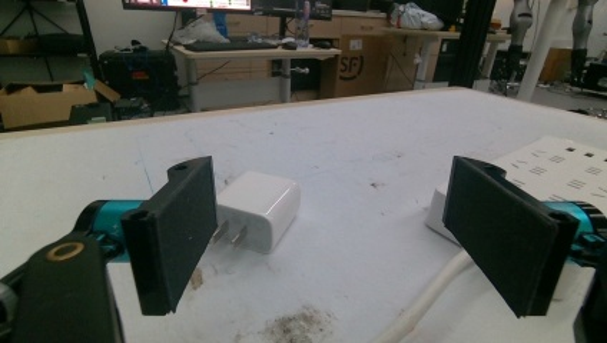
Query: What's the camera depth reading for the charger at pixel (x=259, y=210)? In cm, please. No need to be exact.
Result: 18 centimeters
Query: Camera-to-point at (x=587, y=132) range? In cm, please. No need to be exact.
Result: 46 centimeters
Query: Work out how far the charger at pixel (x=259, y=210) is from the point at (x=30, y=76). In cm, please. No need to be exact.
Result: 321 centimeters
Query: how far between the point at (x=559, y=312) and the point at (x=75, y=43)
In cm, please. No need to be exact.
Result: 319 centimeters
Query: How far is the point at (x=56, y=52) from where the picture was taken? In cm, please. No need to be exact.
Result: 242 centimeters
